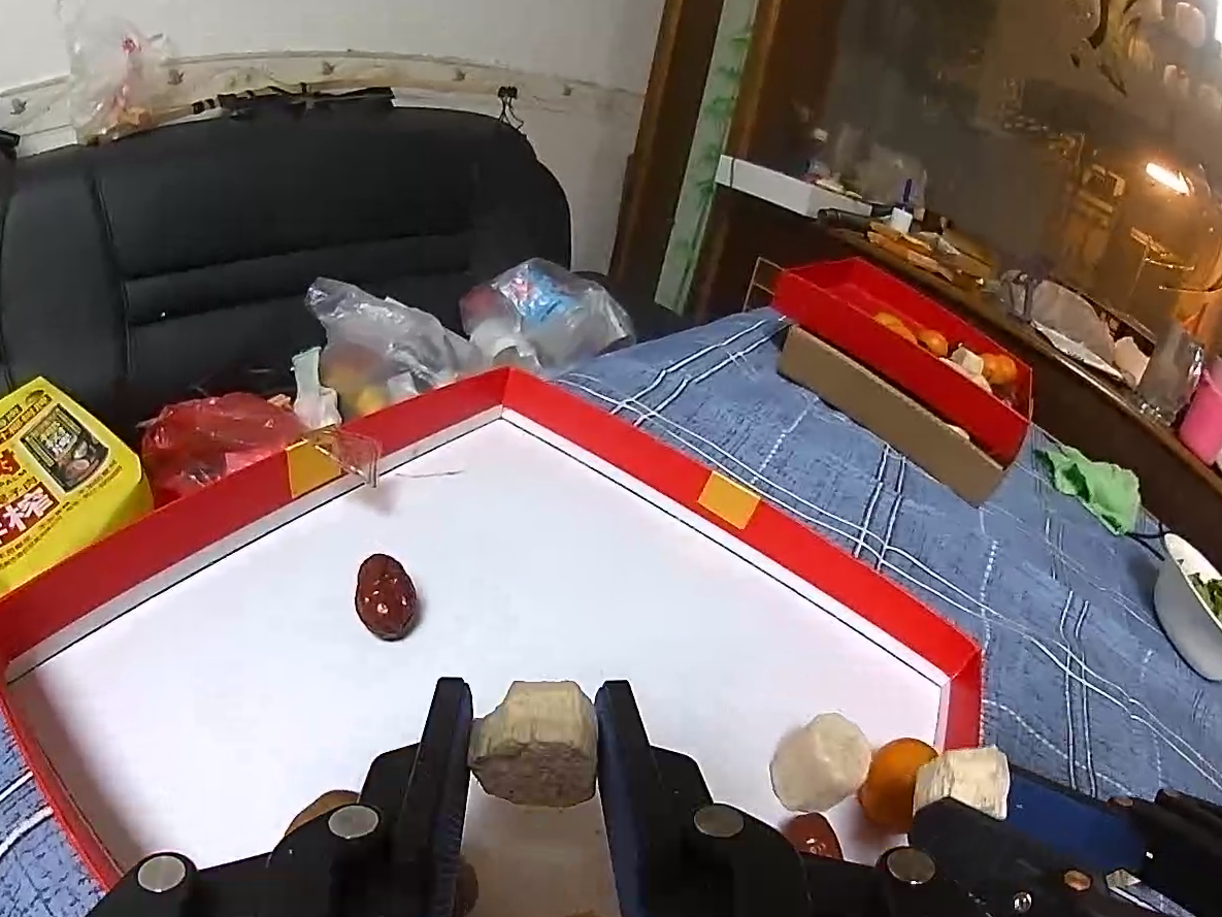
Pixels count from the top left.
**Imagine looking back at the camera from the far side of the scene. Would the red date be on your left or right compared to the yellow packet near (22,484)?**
Left

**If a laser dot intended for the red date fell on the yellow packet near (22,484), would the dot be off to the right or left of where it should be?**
Left

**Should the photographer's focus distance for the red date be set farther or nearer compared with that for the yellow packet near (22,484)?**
Nearer

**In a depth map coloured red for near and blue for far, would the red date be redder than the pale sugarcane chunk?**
No

